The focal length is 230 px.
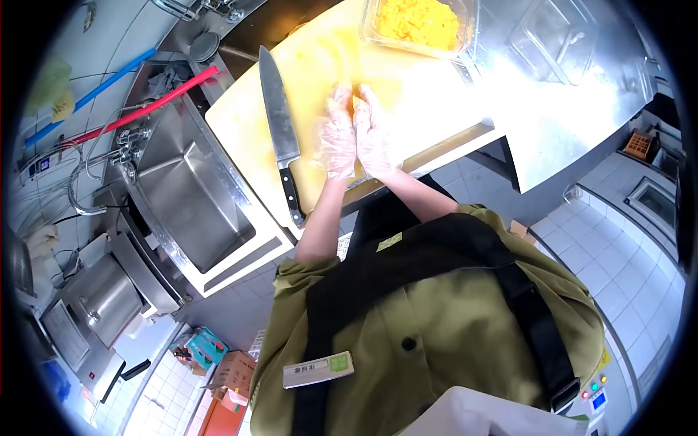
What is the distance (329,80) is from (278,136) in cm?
13.9

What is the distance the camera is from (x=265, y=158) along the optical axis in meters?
0.40

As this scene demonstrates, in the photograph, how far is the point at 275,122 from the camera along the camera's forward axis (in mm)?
375

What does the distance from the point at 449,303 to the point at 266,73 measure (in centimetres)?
46.0

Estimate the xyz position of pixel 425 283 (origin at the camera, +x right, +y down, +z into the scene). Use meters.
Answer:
(0.069, 0.060, 0.197)

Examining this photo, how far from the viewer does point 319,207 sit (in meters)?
0.35

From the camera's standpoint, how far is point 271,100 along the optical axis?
0.36 m

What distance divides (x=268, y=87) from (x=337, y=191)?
0.24m

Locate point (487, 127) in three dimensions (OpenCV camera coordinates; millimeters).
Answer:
(258, -175, 345)

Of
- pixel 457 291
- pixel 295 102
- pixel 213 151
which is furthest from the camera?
pixel 213 151

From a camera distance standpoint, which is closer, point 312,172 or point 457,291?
point 457,291

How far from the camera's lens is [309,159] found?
408mm

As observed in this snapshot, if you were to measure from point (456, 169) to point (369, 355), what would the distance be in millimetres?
1188

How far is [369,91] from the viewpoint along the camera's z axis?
1.016 ft

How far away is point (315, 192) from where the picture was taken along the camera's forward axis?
1.423 ft

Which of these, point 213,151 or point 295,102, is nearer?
point 295,102

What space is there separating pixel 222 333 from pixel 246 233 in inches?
80.03

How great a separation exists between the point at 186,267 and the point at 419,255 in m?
0.76

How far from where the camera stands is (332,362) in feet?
0.58

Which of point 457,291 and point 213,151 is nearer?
point 457,291

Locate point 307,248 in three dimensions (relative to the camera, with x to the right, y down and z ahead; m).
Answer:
(-0.067, 0.044, 0.334)

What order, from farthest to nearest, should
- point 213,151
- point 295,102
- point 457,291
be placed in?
1. point 213,151
2. point 295,102
3. point 457,291

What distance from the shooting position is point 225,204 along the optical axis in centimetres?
81.7
